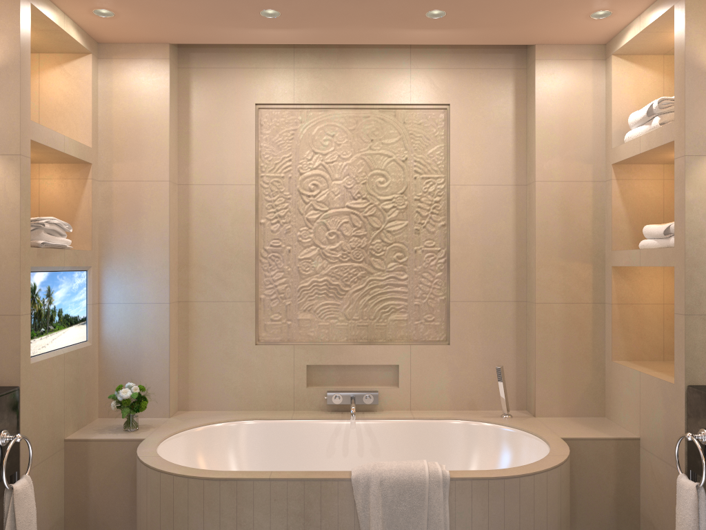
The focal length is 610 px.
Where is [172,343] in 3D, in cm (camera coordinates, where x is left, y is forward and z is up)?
(96, 324, -41)

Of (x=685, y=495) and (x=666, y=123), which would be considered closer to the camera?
(x=685, y=495)

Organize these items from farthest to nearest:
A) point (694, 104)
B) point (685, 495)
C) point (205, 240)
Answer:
point (205, 240), point (694, 104), point (685, 495)

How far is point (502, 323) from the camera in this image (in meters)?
3.36

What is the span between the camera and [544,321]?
10.6ft

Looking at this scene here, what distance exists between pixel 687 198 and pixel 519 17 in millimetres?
1131

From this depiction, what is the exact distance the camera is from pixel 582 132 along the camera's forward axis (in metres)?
3.22

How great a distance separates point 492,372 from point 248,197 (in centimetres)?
165

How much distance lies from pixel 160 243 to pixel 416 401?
63.6 inches

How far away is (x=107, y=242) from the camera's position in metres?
3.20

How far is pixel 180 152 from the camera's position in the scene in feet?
11.0

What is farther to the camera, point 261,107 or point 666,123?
point 261,107

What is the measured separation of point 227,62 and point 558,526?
9.14ft

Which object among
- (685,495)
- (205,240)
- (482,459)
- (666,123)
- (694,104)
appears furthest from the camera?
(205,240)

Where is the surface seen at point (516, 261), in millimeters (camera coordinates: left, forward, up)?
(-901, 3365, 17)

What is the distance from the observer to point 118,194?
3199mm

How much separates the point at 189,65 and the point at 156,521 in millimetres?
2308

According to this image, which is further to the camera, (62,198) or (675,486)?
(62,198)

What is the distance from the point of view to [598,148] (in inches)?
127

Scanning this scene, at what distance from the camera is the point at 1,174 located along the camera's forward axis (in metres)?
2.44

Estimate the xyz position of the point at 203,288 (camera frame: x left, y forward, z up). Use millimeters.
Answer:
(822, 3353, -127)

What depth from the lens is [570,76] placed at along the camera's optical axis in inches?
127

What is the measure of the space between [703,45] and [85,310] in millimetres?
3043
